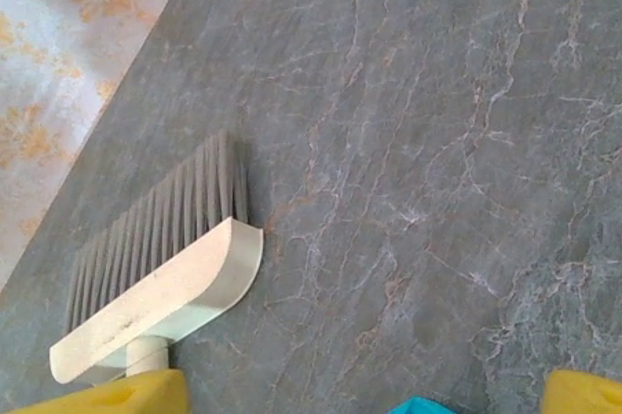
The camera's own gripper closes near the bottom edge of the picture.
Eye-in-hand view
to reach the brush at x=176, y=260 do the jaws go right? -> Nope.
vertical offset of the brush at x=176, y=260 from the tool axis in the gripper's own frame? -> The TCP, moving up or down in the tool frame to center on the brush at x=176, y=260, needs to go 75 millimetres down.
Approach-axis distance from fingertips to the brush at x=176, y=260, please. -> The approach depth from the fingertips to the brush at x=176, y=260 is about 159 millimetres.
